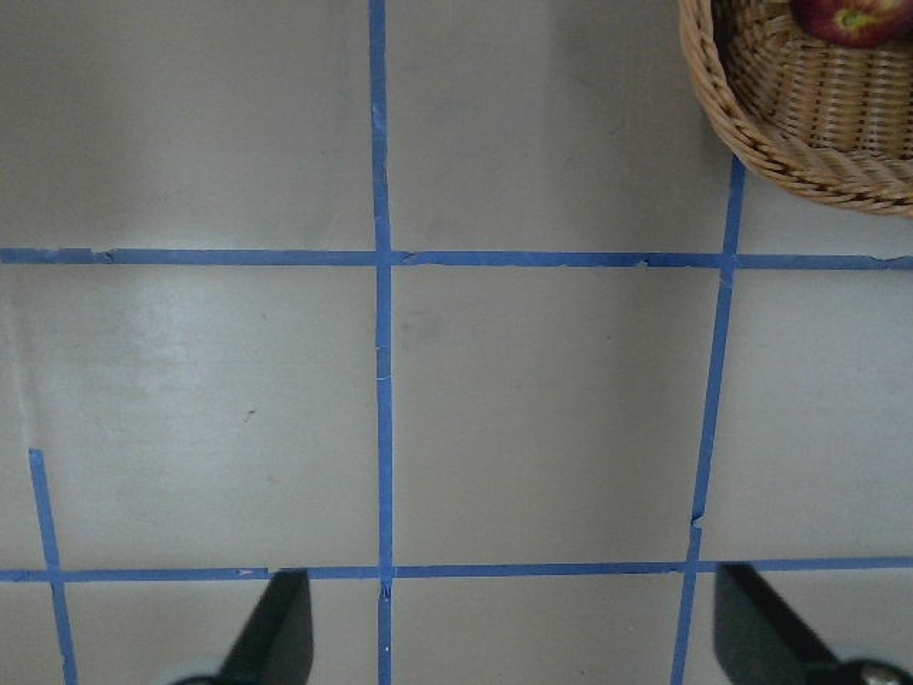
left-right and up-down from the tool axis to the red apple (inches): right by 8.1 and up by 8.5
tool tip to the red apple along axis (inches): 9.6
